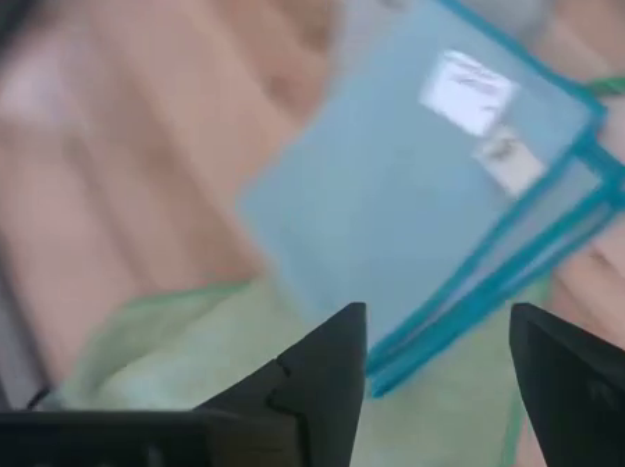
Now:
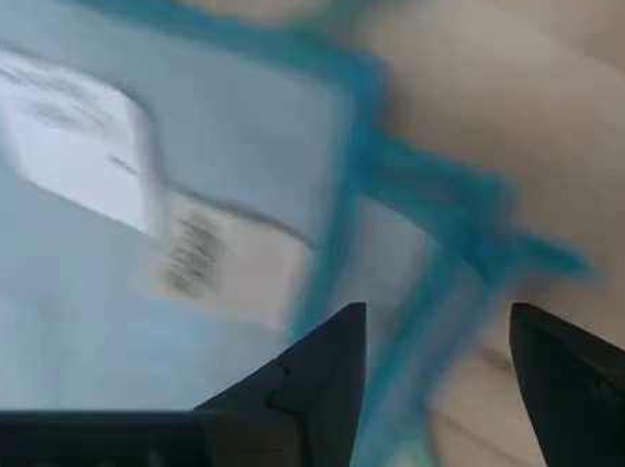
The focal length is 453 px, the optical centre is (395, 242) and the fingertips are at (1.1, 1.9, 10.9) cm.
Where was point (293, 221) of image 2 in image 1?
[544, 156]
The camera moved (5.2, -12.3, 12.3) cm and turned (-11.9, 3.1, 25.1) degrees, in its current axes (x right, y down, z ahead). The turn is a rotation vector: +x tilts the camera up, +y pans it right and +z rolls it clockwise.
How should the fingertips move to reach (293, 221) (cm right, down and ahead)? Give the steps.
Same point in image 1: (544, 156)
Lens distortion: small
Without the rotation = (544, 156) rotated by (11.9, -3.1, -25.1) degrees = (454, 3)
Disparity in y = 3 - 221 = -218 px
Pixels from centre = 3 - 242 = -239 px
Depth = (focal length * move down - pixels from centre * move ahead) / disparity = (453 * (-12.3) - (-239) * 12.3) / (-218) = (-5571.9 - (-2939.7)) / (-218) = -2632.2 / (-218) = 12.1 cm
Right of the camera = (x - centre x) * depth / focal length = (293 - 395) * 12.1 / 453 = -2.7 cm
Down from the camera = (y - centre y) * depth / focal length = (221 - 242) * 12.1 / 453 = -0.6 cm
From the fingertips = (right, down, depth) - fingertips = (-2.7, -0.6, 12.1) - (1.1, 1.9, 10.9) = (-3.8, -2.5, 1.2) cm
Is that point where the fingertips would close? no
